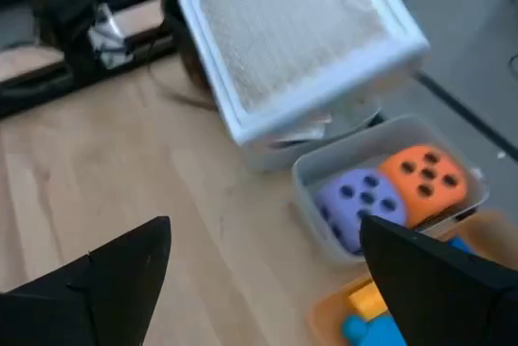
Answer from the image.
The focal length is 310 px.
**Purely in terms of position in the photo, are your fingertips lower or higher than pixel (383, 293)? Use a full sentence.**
In the photo, the fingertips appear higher than pixel (383, 293).

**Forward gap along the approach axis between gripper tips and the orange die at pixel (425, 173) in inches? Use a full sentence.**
Looking down the gripper's axis, the fingertips are behind the orange die at pixel (425, 173) by 9.6 in.

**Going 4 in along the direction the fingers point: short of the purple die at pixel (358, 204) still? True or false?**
True

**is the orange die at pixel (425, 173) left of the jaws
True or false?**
False

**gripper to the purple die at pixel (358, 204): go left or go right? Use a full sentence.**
The purple die at pixel (358, 204) is positioned to the gripper's right.

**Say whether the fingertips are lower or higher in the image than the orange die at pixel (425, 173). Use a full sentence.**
In the image, the fingertips appear lower than the orange die at pixel (425, 173).

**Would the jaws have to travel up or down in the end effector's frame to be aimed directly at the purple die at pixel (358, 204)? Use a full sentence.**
For pointing at the purple die at pixel (358, 204), the required vertical shift in gripper coordinates is down.

